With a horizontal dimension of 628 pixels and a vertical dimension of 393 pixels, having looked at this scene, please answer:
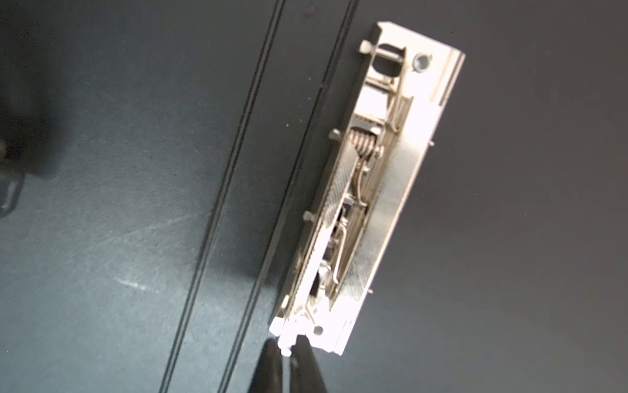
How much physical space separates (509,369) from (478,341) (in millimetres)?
18

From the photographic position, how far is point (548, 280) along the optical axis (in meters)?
0.131

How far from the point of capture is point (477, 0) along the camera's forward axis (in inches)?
3.93

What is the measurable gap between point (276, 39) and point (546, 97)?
86mm

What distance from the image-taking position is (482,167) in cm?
11.5

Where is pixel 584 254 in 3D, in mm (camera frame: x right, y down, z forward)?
(93, 18, 130)

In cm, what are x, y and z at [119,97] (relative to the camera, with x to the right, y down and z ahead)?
(-5.7, -2.7, 9.2)

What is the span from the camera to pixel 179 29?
0.294 feet

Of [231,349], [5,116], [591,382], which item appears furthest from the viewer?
[591,382]

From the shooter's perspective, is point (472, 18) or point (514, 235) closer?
point (472, 18)

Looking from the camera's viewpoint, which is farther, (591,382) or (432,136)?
(591,382)

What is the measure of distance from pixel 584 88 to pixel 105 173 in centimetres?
15.1

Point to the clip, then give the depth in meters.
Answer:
(378, 189), 0.106 meters

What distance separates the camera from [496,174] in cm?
11.7

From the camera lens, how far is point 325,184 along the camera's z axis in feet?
0.345

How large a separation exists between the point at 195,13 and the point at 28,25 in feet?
0.150

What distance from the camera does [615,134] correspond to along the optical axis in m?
0.119

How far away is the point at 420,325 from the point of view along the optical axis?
0.130m
